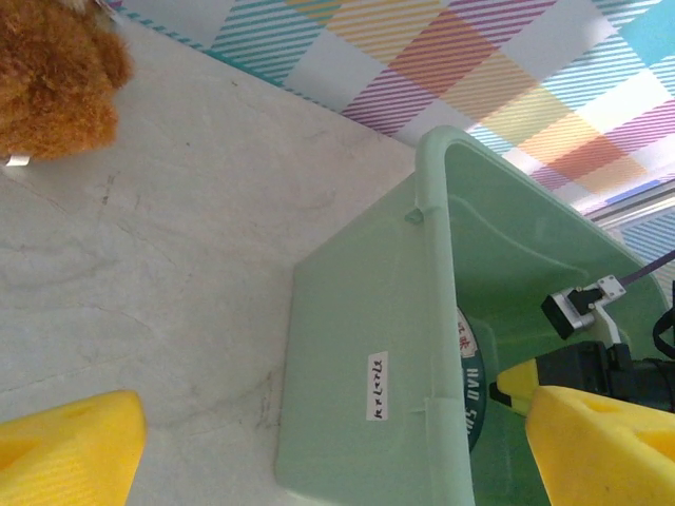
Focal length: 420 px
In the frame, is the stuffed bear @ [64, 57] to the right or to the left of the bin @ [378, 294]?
left
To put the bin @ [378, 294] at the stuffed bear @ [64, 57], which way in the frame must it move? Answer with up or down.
up
